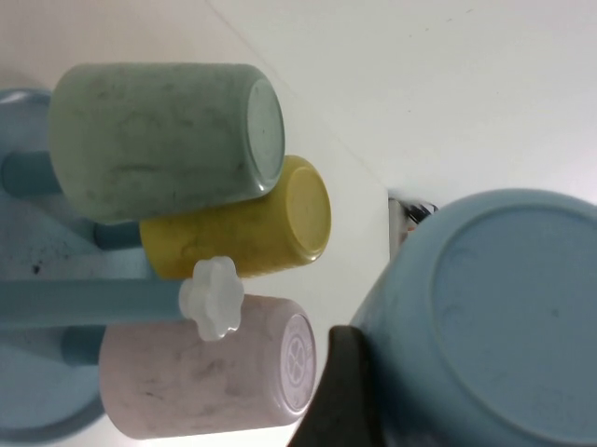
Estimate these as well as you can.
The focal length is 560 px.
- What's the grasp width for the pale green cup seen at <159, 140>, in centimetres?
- The pale green cup seen at <159, 140> measures 6.6 centimetres across.
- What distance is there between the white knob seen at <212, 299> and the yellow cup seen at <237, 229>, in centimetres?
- The vector from the white knob seen at <212, 299> to the yellow cup seen at <237, 229> has a length of 7.3 centimetres.
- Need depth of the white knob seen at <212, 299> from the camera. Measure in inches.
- The camera is separated from the white knob seen at <212, 299> by 8.2 inches.
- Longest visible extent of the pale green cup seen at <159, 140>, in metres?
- End to end, the pale green cup seen at <159, 140> spans about 0.100 metres.
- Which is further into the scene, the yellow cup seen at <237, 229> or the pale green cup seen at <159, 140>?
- Of the yellow cup seen at <237, 229> and the pale green cup seen at <159, 140>, the one with the larger depth is the yellow cup.
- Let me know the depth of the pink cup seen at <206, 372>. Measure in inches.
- The z-distance from the camera to the pink cup seen at <206, 372> is 9.9 inches.
